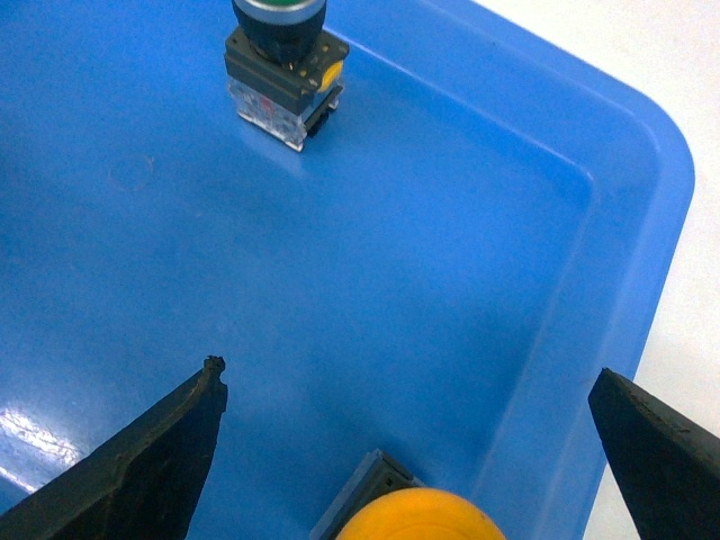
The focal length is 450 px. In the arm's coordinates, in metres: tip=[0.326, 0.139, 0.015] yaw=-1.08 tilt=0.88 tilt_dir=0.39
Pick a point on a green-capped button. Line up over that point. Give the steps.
Green-capped button: pixel (279, 70)
Spot straight below the gripper: (376, 405)
Offset right in the picture ~ -0.040 m
Offset up in the picture ~ 0.105 m
Picture right, in the arm's axes = (cos(yaw), sin(yaw)) = (cos(-1.08), sin(-1.08)) = (0.471, -0.882)
Picture up, in the arm's axes = (-sin(yaw), cos(yaw)) = (0.882, 0.471)
Move = offset right * picture right + offset up * picture up = -0.040 * (0.471, -0.882) + 0.105 * (0.882, 0.471) = (0.074, 0.085) m
Target = tip + move = (0.326, 0.139) + (0.074, 0.085) = (0.400, 0.224) m
Length of the move = sqrt(0.074**2 + 0.085**2) = 0.113 m
Lined up before moving (within 0.02 m)? 0.113 >= 0.02, so no
